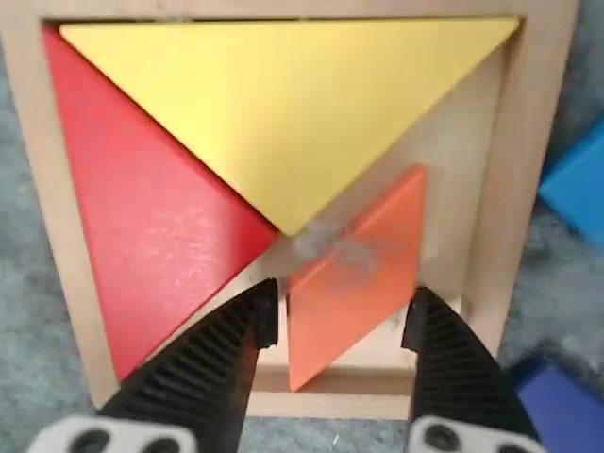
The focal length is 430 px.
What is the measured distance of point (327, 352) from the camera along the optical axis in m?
0.128

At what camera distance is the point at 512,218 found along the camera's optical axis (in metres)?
0.103

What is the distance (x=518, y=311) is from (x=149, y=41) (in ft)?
0.384

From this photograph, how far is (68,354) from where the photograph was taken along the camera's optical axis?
0.141m

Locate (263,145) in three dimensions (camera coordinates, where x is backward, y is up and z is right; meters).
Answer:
(-0.102, 0.018, -0.008)

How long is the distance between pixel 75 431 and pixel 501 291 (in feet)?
0.327

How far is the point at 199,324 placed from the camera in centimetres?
10.1

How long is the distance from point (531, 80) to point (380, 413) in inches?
3.99

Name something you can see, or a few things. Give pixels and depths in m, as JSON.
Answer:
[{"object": "orange parallelogram", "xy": [355, 274], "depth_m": 0.117}, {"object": "large red triangle", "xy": [151, 226], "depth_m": 0.111}, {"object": "large yellow triangle", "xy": [283, 105], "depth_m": 0.097}]

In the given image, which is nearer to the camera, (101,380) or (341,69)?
(341,69)

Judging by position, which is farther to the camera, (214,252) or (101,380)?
(101,380)

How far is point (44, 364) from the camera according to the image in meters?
0.143

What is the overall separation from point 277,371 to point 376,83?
9.1cm

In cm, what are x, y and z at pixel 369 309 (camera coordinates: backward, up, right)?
(-12.1, -2.5, 2.0)

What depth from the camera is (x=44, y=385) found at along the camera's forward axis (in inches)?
5.81

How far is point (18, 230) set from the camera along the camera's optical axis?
0.399ft

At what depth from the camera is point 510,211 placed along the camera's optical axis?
103 millimetres

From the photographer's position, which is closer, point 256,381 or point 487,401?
point 487,401
